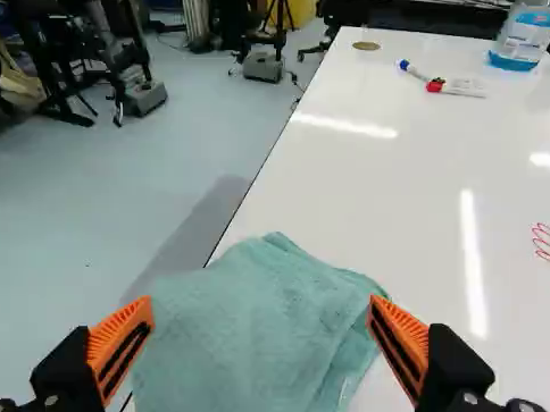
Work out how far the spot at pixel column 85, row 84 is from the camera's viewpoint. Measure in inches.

Somewhere near 101.6 inches.

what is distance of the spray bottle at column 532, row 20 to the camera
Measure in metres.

0.677 metres, roughly.

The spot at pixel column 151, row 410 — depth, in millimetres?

Estimated at 153 millimetres.

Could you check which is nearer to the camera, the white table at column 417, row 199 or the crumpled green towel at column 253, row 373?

The crumpled green towel is nearer the lens.

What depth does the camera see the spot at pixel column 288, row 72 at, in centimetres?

Looks like 287.5 centimetres.

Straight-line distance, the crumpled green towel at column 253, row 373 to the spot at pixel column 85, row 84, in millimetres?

That's roughly 3243 millimetres.

